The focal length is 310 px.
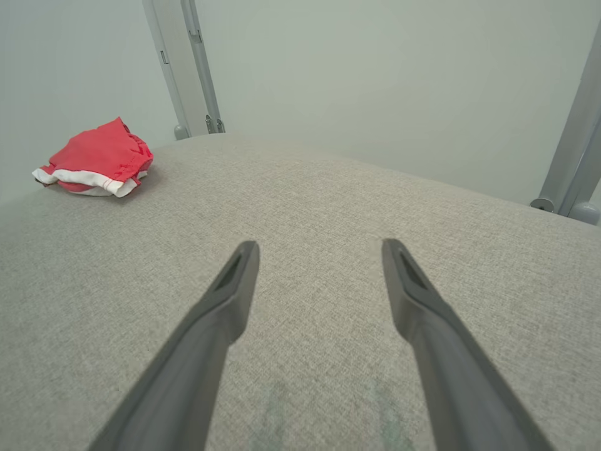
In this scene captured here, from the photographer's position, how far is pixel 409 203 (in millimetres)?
263

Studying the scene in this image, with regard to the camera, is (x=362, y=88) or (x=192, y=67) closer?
(x=362, y=88)

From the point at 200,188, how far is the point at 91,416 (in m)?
0.218

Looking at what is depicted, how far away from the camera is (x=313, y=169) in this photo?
34.0 centimetres

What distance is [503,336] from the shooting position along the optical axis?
0.148 metres

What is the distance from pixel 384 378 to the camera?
138mm

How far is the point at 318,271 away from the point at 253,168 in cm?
19.0

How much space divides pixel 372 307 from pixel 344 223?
86mm

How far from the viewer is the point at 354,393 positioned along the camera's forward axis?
0.441ft

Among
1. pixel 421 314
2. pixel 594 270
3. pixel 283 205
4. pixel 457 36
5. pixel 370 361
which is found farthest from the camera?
pixel 457 36

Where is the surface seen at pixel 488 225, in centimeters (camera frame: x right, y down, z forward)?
(14.1, 0.0, 22.6)

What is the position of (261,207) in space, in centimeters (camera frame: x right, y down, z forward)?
(-3.4, -1.6, 27.5)

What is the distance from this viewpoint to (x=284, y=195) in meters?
0.288

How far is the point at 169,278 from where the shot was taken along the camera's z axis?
211mm

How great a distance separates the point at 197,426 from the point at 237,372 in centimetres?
9.1

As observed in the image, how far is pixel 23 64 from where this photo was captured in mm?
660

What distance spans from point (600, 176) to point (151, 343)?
0.581 m

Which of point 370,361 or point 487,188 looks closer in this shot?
point 370,361

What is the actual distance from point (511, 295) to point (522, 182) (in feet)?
1.358

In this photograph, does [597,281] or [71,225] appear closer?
[597,281]

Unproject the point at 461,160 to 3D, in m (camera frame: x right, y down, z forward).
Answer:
(0.286, -0.115, 0.537)

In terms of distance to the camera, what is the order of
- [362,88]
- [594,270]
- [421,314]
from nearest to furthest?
[421,314] → [594,270] → [362,88]

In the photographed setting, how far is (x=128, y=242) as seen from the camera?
253mm
